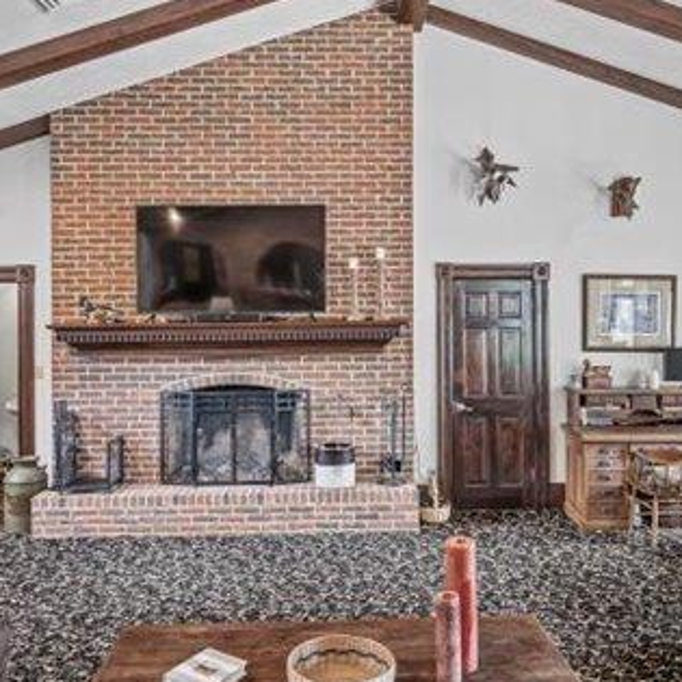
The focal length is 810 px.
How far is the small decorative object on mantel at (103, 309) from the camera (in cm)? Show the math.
Edge pixels: (77, 304), (124, 319)
True size ≈ 40.6 cm
Apparent size = √((124 − 77)² + (319 − 304)²) = 49 px
Distance = focal length × true size ÷ apparent size = 810 × 40.6 ÷ 49 = 671.1 cm
